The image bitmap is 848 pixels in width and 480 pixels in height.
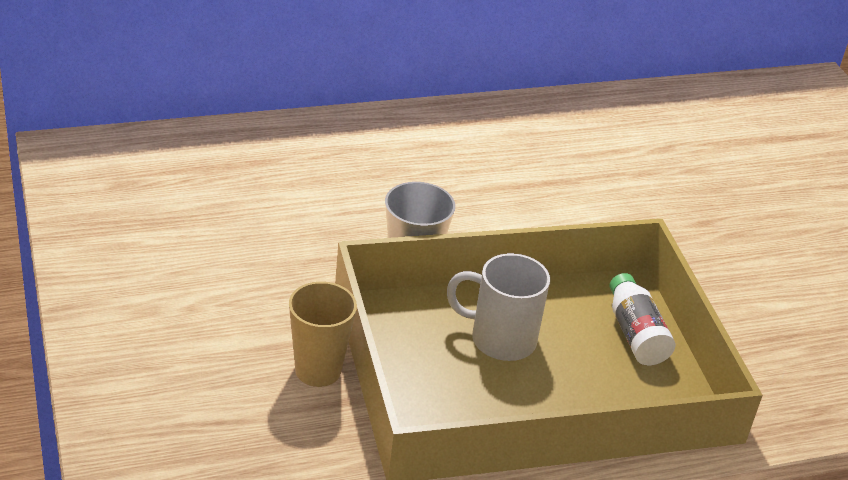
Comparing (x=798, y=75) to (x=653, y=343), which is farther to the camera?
(x=798, y=75)

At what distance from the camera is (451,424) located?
1.40m

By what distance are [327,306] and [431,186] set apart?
0.24m

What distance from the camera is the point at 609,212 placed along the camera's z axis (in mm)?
1822

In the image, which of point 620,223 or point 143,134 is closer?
point 620,223

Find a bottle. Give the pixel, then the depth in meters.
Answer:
[641,321], 1.590 meters

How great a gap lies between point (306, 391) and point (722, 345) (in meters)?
0.46

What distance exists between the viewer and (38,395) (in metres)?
2.14

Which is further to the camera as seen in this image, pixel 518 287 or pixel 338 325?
pixel 518 287

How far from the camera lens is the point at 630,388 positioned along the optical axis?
156.8 centimetres

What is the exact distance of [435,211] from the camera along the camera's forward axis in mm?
1695

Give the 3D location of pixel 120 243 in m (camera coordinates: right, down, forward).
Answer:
(-0.364, 0.004, 1.678)

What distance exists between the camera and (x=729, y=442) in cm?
151.6

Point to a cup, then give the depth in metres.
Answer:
(320, 341), 1.472 metres

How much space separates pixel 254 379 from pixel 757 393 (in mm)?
539

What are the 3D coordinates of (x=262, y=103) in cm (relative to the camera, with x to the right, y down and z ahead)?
(-22.1, -18.7, 191.5)

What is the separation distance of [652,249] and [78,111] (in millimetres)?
765

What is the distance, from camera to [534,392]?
154.8 centimetres

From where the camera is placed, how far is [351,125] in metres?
1.92
